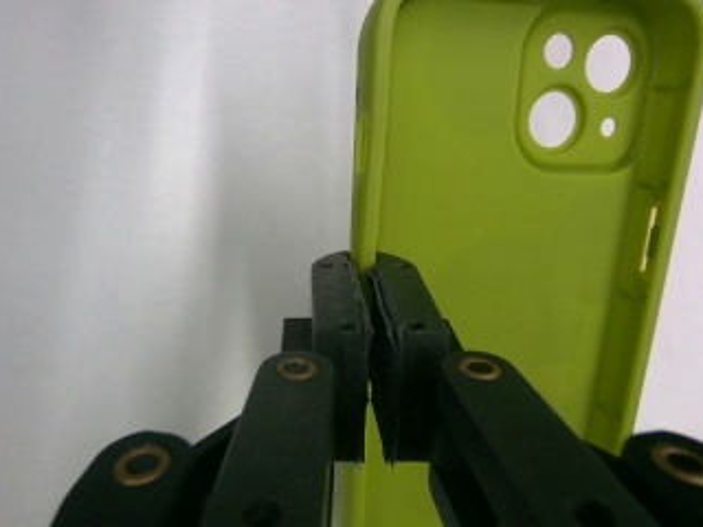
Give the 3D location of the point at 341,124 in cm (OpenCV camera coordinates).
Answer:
(-0.4, -5.2, 17.8)

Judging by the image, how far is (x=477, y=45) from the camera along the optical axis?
0.089 meters

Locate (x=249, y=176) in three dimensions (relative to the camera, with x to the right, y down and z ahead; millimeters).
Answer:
(-34, -29, 157)

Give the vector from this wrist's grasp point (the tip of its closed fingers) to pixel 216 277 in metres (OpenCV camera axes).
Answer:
(-0.043, -0.002, 0.033)

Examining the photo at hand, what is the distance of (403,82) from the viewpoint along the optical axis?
0.294 feet

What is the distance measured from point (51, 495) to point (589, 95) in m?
0.154

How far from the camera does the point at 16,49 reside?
130 millimetres

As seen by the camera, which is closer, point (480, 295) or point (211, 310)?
point (480, 295)

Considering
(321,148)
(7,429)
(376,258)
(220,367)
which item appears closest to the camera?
(376,258)

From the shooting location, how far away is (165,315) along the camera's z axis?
0.448 feet

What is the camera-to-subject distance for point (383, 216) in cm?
9.6

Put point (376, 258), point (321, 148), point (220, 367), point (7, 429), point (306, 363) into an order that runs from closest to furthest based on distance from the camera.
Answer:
point (306, 363) → point (376, 258) → point (7, 429) → point (220, 367) → point (321, 148)

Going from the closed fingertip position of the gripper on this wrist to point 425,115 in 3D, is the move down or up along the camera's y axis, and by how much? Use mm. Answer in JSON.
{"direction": "up", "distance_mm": 35}

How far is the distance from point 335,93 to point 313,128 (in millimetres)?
19

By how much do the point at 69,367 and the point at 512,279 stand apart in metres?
0.114

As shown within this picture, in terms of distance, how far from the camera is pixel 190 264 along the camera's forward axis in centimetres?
14.2

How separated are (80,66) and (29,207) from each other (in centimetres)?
4.6

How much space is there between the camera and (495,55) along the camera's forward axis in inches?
3.55

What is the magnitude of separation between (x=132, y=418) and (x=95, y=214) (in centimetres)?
5.9

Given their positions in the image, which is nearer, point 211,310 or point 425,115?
point 425,115

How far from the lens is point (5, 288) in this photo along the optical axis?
0.390 ft

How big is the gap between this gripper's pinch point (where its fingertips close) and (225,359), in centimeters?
5.4

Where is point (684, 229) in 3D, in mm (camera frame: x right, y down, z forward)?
(182, -19, 272)

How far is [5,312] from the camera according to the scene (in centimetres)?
11.8

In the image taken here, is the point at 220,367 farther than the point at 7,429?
Yes

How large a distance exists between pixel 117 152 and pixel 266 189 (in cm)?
4.7

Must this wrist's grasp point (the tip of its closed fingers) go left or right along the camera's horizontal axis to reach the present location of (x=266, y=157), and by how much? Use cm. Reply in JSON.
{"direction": "left", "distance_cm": 3.0}
